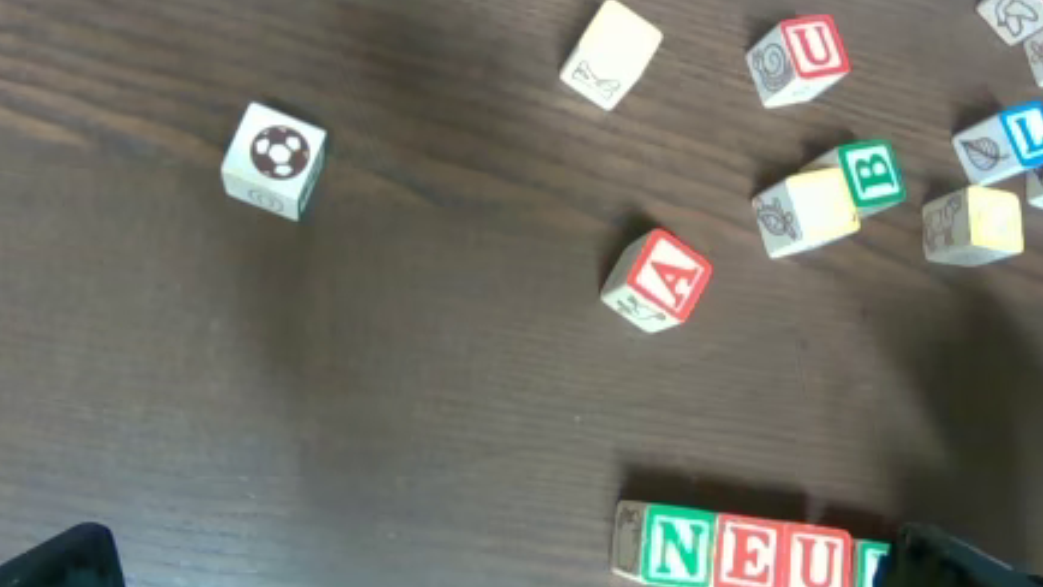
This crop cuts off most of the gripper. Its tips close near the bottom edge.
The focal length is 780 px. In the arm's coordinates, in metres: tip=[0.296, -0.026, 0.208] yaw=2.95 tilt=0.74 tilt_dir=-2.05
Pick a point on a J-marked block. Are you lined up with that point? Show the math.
J-marked block: at (662, 273)
Where the gripper would land if lowered vertically: (346, 513)
Gap right in the picture ≈ 0.118 m
Gap up in the picture ≈ 0.096 m
Picture right, in the arm's axes = (cos(yaw), sin(yaw)) = (cos(2.95), sin(2.95)) = (-0.982, 0.190)
Picture up, in the arm's axes = (-sin(yaw), cos(yaw)) = (-0.190, -0.982)
Move = gap right × picture right + gap up × picture up = 0.118 × (-0.982, 0.190) + 0.096 × (-0.190, -0.982) = (-0.134, -0.072) m
Goal = tip + move = (0.296, -0.026) + (-0.134, -0.072) = (0.162, -0.098) m
Length of the move = √((-0.134)² + (-0.072)²) = 0.152 m
Lined up (within 0.02 m)? 0.152 ≥ 0.02, so no
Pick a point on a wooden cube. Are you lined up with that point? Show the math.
Wooden cube: at (801, 63)
Where the gripper would land if lowered vertically: (346, 513)
Gap right in the picture ≈ 0.190 m
Gap up in the picture ≈ 0.200 m
Picture right, in the arm's axes = (cos(yaw), sin(yaw)) = (cos(2.95), sin(2.95)) = (-0.982, 0.190)
Picture up, in the arm's axes = (-sin(yaw), cos(yaw)) = (-0.190, -0.982)
Move = gap right × picture right + gap up × picture up = 0.190 × (-0.982, 0.190) + 0.200 × (-0.190, -0.982) = (-0.225, -0.160) m
Goal = tip + move = (0.296, -0.026) + (-0.225, -0.160) = (0.071, -0.186) m
Length of the move = √((-0.225)² + (-0.160)²) = 0.276 m
Lined up (within 0.02 m)? 0.276 ≥ 0.02, so no
